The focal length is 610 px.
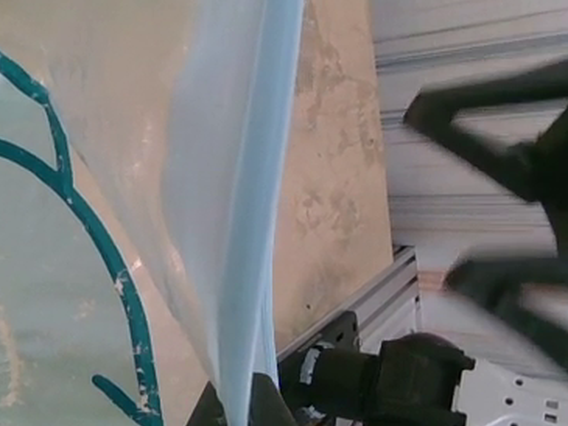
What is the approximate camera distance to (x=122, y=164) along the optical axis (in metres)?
0.384

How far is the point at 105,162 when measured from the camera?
0.373 metres

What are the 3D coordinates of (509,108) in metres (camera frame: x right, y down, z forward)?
(0.072, -0.034, 0.201)

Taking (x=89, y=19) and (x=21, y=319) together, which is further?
(x=89, y=19)

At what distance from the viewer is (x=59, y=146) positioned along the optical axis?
34.5 cm

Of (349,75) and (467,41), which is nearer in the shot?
(349,75)

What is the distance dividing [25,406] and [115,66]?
21.3cm

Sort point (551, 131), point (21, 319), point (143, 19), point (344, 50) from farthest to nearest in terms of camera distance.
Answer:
point (344, 50) > point (143, 19) > point (21, 319) > point (551, 131)

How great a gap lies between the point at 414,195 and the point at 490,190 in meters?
0.097

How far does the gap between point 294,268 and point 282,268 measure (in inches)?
0.93

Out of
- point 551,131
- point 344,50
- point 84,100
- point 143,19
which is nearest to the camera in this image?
point 551,131

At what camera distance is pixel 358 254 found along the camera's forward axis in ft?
2.307

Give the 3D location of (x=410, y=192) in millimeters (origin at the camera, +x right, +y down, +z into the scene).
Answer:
(169, -29, 838)

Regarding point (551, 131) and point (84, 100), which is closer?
point (551, 131)

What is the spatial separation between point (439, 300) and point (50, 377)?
24.34 inches

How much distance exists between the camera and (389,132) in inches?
32.66

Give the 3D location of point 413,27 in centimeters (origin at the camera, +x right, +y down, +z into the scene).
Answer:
(16.4, -23.8, 78.4)

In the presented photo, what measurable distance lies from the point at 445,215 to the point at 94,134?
1.853ft

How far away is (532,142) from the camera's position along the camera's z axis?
0.228m

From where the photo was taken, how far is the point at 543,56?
0.720 meters

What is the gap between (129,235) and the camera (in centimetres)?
38.8

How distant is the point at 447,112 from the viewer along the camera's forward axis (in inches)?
7.86

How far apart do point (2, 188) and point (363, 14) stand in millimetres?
517
